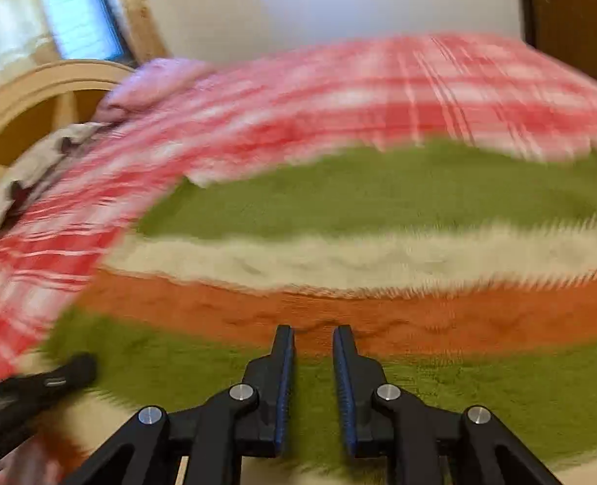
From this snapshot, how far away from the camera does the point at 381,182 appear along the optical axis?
202 mm

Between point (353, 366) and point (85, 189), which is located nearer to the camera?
point (353, 366)

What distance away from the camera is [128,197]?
0.376 metres

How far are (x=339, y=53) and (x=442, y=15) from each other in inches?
55.37

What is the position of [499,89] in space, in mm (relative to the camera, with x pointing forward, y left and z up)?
(314, -282, 223)

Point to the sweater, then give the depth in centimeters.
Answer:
[380, 193], 19.0 centimeters

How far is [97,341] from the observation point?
144 millimetres

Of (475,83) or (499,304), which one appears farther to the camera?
(475,83)

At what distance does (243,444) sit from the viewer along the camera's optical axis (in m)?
0.062

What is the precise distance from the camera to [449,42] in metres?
0.641

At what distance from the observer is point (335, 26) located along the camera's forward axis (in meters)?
1.620

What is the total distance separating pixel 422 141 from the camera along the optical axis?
0.796ft

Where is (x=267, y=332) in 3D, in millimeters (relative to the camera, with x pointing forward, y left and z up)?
(128, 14, -39)

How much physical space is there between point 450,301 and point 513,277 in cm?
3.4

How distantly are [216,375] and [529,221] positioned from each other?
178mm

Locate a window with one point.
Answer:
[73,12]

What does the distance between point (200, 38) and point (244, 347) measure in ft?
7.853

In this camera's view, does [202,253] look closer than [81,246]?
Yes

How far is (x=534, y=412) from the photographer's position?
0.232ft
